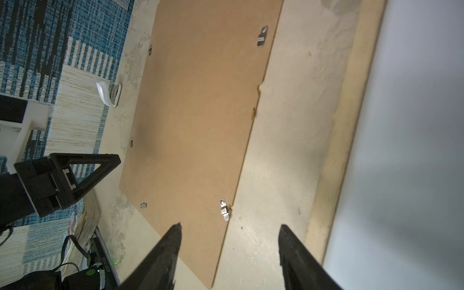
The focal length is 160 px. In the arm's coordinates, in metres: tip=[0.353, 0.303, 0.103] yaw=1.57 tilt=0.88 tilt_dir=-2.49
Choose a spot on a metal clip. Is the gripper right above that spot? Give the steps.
Metal clip: pixel (261, 36)
Where the gripper would land: (278, 211)
Gap right in the image ≈ -0.005 m
Gap up in the image ≈ 0.181 m
Image right, in the arm's axes = (cos(yaw), sin(yaw)) = (cos(1.57), sin(1.57)) = (0.001, 1.000)
Image up, in the arm's axes = (-sin(yaw), cos(yaw)) = (-1.000, 0.001)
Move = gap right × image right + gap up × image up = -0.005 × (0.001, 1.000) + 0.181 × (-1.000, 0.001) = (-0.181, -0.005) m
Goal = tip + move = (0.353, 0.303) + (-0.181, -0.005) = (0.172, 0.298) m
Distance to move = √((-0.181)² + (-0.005)²) = 0.181 m
Lined up (within 0.02 m)? 0.181 ≥ 0.02, so no
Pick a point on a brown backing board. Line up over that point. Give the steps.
Brown backing board: pixel (206, 61)
Where the gripper would land: (278, 211)
Gap right in the image ≈ -0.093 m
Gap up in the image ≈ 0.189 m
Image right, in the arm's axes = (cos(yaw), sin(yaw)) = (cos(1.57), sin(1.57)) = (0.001, 1.000)
Image up, in the arm's axes = (-sin(yaw), cos(yaw)) = (-1.000, 0.001)
Move = gap right × image right + gap up × image up = -0.093 × (0.001, 1.000) + 0.189 × (-1.000, 0.001) = (-0.189, -0.093) m
Goal = tip + move = (0.353, 0.303) + (-0.189, -0.093) = (0.164, 0.210) m
Distance to move = √((-0.189)² + (-0.093)²) = 0.211 m
Lined up before moving (within 0.02 m)? 0.211 ≥ 0.02, so no
